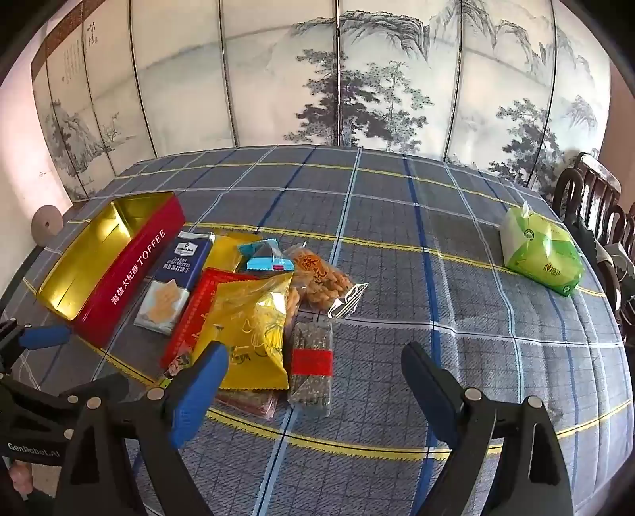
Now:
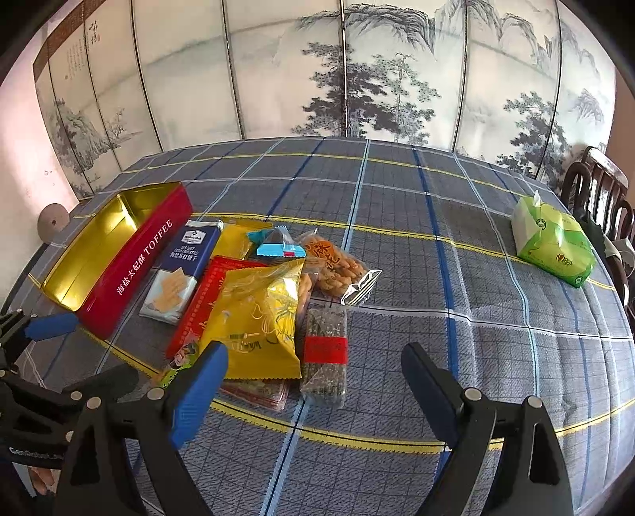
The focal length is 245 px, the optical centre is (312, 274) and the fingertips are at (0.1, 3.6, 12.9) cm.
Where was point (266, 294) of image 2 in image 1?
[255, 309]
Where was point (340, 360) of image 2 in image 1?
[325, 372]
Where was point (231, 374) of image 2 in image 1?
[224, 382]
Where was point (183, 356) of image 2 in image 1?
[177, 366]
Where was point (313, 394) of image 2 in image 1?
[300, 403]
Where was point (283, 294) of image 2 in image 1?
[272, 309]
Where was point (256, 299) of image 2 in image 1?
[246, 313]
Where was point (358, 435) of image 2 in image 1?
[343, 442]
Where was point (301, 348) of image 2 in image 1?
[288, 360]
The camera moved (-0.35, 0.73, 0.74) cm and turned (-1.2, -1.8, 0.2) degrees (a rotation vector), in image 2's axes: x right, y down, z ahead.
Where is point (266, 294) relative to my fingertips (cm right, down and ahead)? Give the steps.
In image 1: (255, 309)
Lens distortion: small
Corrected for the turn = (255, 309) rotated by (1.2, 1.8, -0.2) degrees = (263, 304)
Shift in y = 304 - 294 = 10 px
Pixels from centre = 304 - 274 = 30 px
Depth = (focal length * move down - pixels from centre * move ahead) / shift = (245 * 0.73 - 30 * 0.74) / 10 = (178.85 - 22.2) / 10 = 156.65 / 10 = 15.7 cm
Right of the camera = (x - centre x) * depth / focal length = (266 - 312) * 15.7 / 245 = -2.9 cm
Down from the camera = (y - centre y) * depth / focal length = (294 - 274) * 15.7 / 245 = 1.3 cm
From the fingertips = (right, down, depth) - fingertips = (-2.9, 1.3, 15.7) - (0.1, 3.6, 12.9) = (-3.0, -2.3, 2.8) cm
Between the fingers? no
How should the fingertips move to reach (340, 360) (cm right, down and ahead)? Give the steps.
In image 1: (325, 372)
Lens distortion: small
Corrected for the turn = (325, 372) rotated by (1.2, 1.8, -0.2) degrees = (333, 366)
Shift in x = 333 - 340 = -7 px, too small to triangulate
Estimated depth: about 13.7 cm
Right of the camera: about 1.6 cm
Down from the camera: about 5.1 cm
From the fingertips = (right, down, depth) - fingertips = (1.6, 5.1, 13.7) - (0.1, 3.6, 12.9) = (1.5, 1.5, 0.8) cm
Between the fingers? maybe
